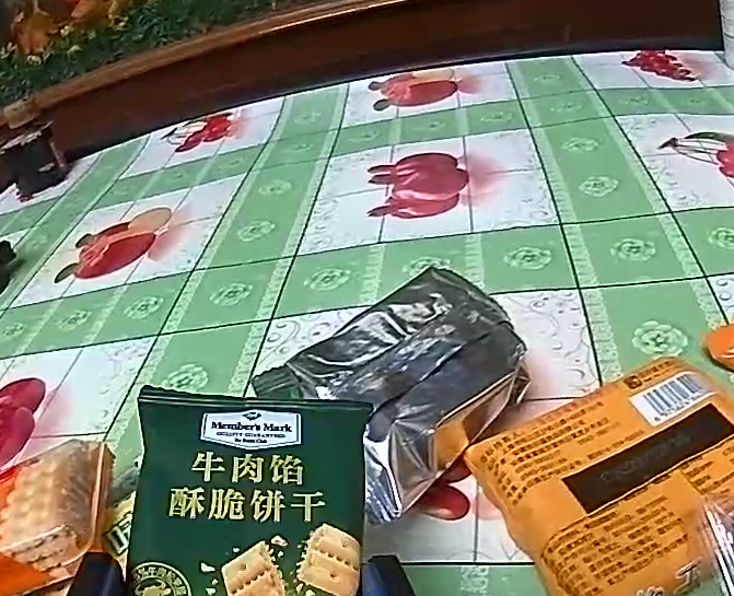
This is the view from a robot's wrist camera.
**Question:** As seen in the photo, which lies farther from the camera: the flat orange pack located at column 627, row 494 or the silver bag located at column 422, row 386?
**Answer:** The silver bag is deeper.

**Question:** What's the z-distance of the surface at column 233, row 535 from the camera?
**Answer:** I'd estimate 118 millimeters.

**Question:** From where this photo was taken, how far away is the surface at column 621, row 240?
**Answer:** I'd estimate 313 millimeters.

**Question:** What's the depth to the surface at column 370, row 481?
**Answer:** Depth: 186 millimeters.

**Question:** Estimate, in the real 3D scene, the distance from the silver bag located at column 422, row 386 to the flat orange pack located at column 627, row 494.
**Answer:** That's roughly 71 millimeters.

